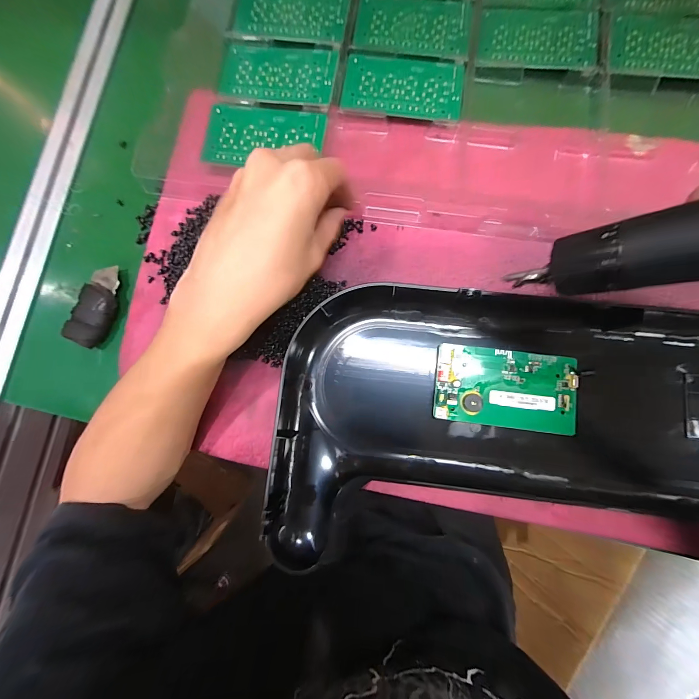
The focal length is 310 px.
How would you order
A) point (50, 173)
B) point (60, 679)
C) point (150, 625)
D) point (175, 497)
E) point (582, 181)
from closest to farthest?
1. point (60, 679)
2. point (150, 625)
3. point (582, 181)
4. point (50, 173)
5. point (175, 497)

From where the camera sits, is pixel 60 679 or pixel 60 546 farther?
pixel 60 546

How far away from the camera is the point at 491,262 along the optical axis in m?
0.27

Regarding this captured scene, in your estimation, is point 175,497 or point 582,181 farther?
point 175,497

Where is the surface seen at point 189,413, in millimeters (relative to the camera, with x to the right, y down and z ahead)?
(-112, 45, 219)

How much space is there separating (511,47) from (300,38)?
0.645 ft

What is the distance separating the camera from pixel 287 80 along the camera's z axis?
0.29 meters

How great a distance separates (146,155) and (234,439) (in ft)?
0.86

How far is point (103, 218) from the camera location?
29.5 cm

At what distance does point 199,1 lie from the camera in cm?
30.3

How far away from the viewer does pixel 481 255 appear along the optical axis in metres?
0.27

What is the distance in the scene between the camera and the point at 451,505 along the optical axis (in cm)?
24.5

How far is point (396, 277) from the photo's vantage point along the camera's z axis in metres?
0.27

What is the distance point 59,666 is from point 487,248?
39.0cm

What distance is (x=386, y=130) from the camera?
0.28 meters

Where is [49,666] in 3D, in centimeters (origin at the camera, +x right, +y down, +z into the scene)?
(-16.2, 17.0, 16.8)

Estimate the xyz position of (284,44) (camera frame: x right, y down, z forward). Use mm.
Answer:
(-61, -286, 293)

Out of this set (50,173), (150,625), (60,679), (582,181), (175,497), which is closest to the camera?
(60,679)

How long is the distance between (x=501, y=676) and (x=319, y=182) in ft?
1.49

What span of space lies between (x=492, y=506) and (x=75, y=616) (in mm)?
287

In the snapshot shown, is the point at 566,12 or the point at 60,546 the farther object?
the point at 566,12

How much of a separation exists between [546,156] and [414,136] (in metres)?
0.12

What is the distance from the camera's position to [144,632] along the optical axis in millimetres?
206
